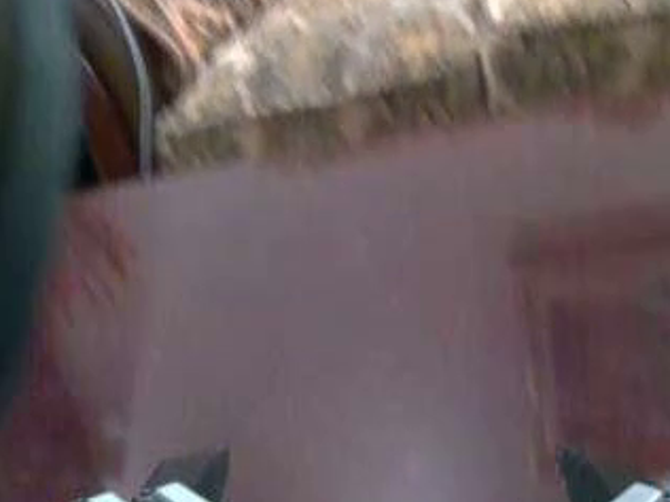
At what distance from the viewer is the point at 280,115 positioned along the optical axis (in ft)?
3.42

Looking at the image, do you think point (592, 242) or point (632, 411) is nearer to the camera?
point (632, 411)

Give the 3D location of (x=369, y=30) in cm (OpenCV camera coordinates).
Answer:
(5.4, -25.2, 104.7)

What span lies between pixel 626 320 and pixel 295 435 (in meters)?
0.17

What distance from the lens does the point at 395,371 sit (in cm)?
36.1

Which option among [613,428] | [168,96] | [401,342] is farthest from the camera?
[168,96]

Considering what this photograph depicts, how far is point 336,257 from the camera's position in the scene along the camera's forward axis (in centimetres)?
47.1

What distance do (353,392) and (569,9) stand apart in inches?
26.84

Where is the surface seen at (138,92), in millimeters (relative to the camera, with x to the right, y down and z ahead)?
(-323, -197, 1144)

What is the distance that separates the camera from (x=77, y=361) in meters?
0.46

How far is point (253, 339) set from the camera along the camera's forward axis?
422mm

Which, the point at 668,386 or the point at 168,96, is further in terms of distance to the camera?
the point at 168,96

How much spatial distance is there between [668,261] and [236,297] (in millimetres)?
267

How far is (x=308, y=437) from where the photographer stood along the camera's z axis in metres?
0.34

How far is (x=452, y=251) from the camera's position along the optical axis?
0.43 metres

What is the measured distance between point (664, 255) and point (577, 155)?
0.13 meters

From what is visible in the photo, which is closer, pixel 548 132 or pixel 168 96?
pixel 548 132

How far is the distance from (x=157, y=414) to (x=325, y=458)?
0.375 feet

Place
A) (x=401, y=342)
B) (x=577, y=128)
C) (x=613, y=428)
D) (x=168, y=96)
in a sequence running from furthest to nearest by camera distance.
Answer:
(x=168, y=96)
(x=577, y=128)
(x=401, y=342)
(x=613, y=428)

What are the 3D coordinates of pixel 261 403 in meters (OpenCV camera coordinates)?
(-0.039, 0.062, 0.373)

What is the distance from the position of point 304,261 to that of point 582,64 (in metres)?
0.57

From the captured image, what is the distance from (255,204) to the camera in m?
0.57

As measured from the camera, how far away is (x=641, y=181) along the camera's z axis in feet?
1.44
